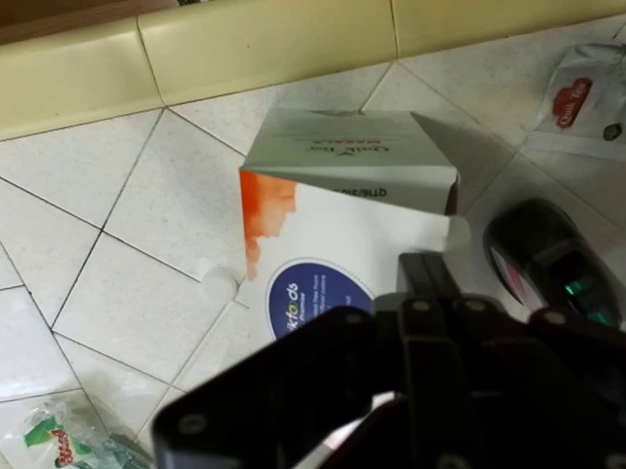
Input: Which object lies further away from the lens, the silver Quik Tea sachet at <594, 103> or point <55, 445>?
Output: Point <55, 445>, by depth.
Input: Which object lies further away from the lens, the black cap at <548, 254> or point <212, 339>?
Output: Point <212, 339>, by depth.
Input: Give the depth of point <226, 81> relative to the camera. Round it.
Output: 31 cm, roughly.
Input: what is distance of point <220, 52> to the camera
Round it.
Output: Somewhere near 30 cm.
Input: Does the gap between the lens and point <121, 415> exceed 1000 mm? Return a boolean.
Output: False
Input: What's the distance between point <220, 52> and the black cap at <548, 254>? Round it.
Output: Approximately 24 cm.
